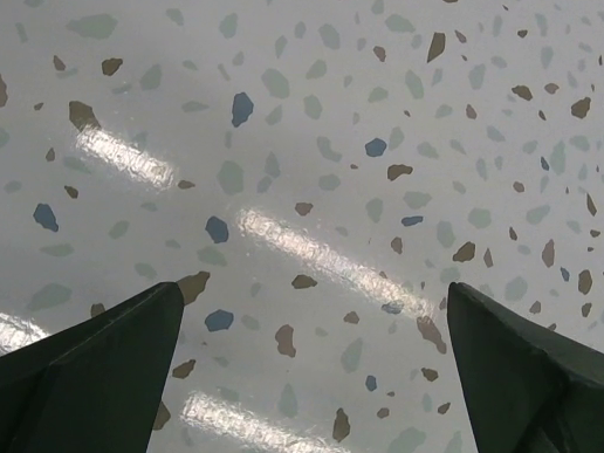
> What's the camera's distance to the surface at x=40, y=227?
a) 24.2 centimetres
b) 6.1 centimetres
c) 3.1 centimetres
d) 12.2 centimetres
a
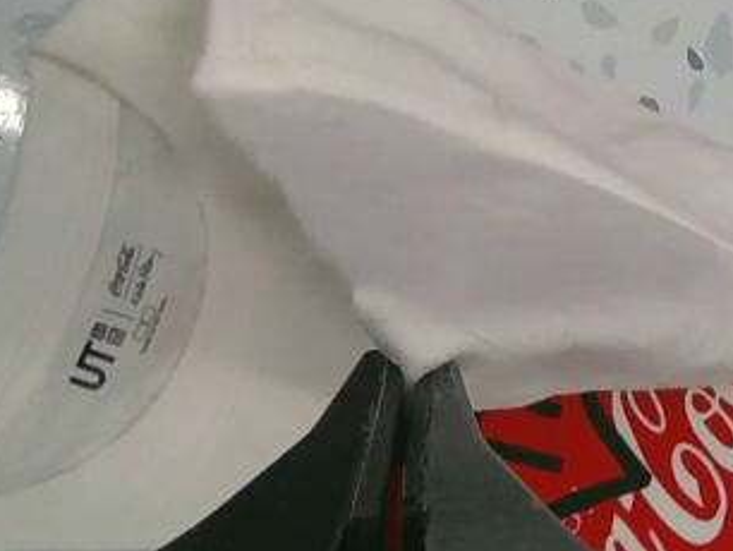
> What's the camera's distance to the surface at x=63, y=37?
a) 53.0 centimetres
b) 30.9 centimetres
b
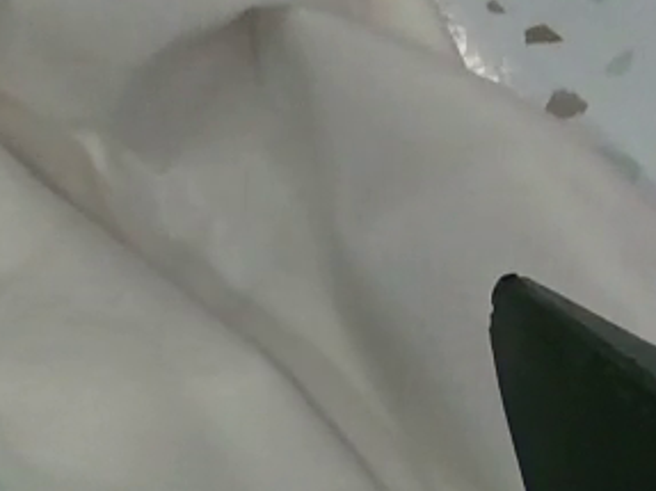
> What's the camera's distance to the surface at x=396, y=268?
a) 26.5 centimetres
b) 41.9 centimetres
a
